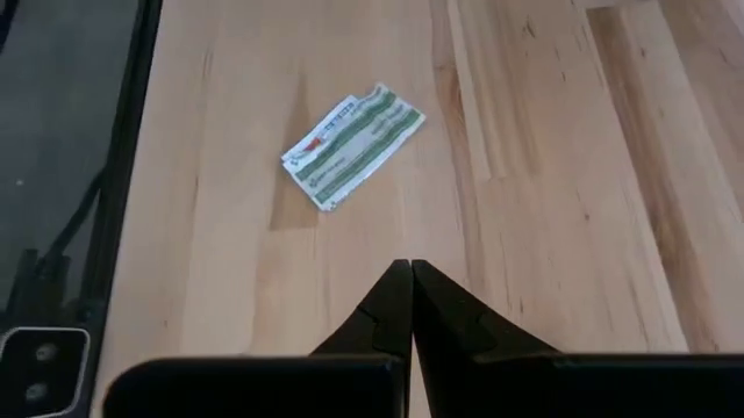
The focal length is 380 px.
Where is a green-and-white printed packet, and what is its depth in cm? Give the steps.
Location: (370, 123)
Edges: (302, 188), (399, 97)
Apparent span = √((399 − 302)² + (188 − 97)²) = 133 px
True span ≈ 8.5 cm
Depth = focal length × true span ÷ apparent span = 380 × 8.5 ÷ 133 = 24.3 cm
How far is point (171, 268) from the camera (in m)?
0.231
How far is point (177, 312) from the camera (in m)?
0.221
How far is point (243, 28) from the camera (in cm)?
28.7
